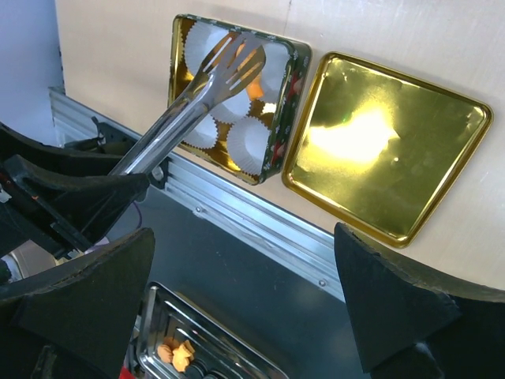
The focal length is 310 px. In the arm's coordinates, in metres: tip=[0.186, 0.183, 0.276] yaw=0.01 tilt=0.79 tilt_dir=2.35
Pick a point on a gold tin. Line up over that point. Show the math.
Gold tin: at (384, 140)
Spot straight below the gripper: (382, 145)
Offset right in the picture ≈ 0.002 m
Offset up in the picture ≈ 0.006 m
Picture right, in the arm's axes = (cos(yaw), sin(yaw)) = (cos(0.01), sin(0.01)) = (1.000, 0.010)
Picture up, in the arm's axes = (-sin(yaw), cos(yaw)) = (-0.010, 1.000)
Move = offset right · picture right + offset up · picture up = 0.002 · (1.000, 0.010) + 0.006 · (-0.010, 1.000) = (0.002, 0.006) m
Goal = tip + move = (0.186, 0.183) + (0.002, 0.006) = (0.188, 0.189) m
Distance to move = √(0.002² + 0.006²) = 0.006 m
Lined up before the move (within 0.02 m)? 0.006 < 0.02, so yes
